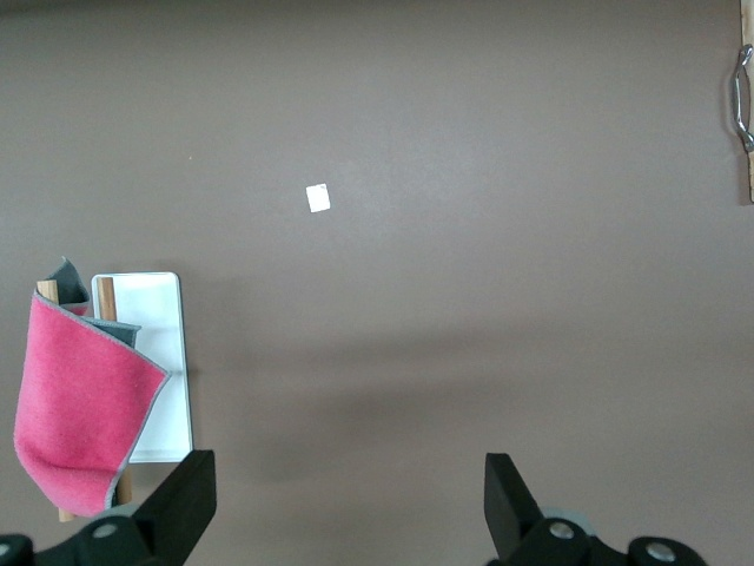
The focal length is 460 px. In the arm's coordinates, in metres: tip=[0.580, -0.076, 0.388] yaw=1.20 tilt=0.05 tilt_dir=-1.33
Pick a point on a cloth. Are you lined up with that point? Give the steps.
Cloth: at (90, 389)
Going straight down, the gripper lands at: (385, 301)
Error right in the image ≈ -0.290 m
Error up in the image ≈ -0.065 m
Image right, in the arm's axes = (cos(yaw), sin(yaw)) = (cos(1.20), sin(1.20)) = (0.362, 0.932)
Image up, in the arm's axes = (-sin(yaw), cos(yaw)) = (-0.932, 0.362)
Move = error right × image right + error up × image up = -0.290 × (0.362, 0.932) + (-0.065) × (-0.932, 0.362) = (-0.044, -0.294) m
New position = tip + move = (0.580, -0.076) + (-0.044, -0.294) = (0.536, -0.370) m
Length of the move = √((-0.044)² + (-0.294)²) = 0.297 m
Lined up (within 0.02 m)? 0.297 ≥ 0.02, so no
